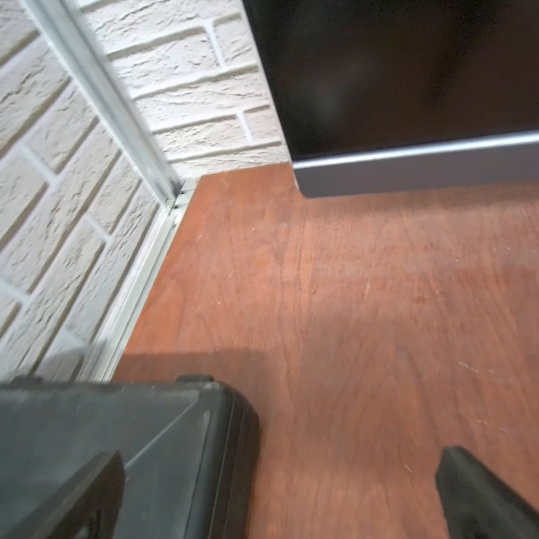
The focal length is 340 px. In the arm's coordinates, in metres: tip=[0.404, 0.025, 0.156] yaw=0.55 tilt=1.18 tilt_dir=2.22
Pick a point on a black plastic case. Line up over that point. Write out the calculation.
Black plastic case: at (182, 430)
Going straight down, the gripper lands at: (346, 512)
Offset right in the picture ≈ -0.084 m
Offset up in the picture ≈ 0.034 m
Picture right, in the arm's axes = (cos(yaw), sin(yaw)) = (cos(0.55), sin(0.55)) = (0.853, 0.523)
Picture up, in the arm's axes = (-sin(yaw), cos(yaw)) = (-0.523, 0.853)
Move = offset right * picture right + offset up * picture up = -0.084 * (0.853, 0.523) + 0.034 * (-0.523, 0.853) = (-0.089, -0.015) m
New position = tip + move = (0.404, 0.025) + (-0.089, -0.015) = (0.315, 0.010) m
Length of the move = sqrt((-0.089)^2 + (-0.015)^2) = 0.090 m
Lined up already (within 0.02 m)? 0.090 >= 0.02, so no
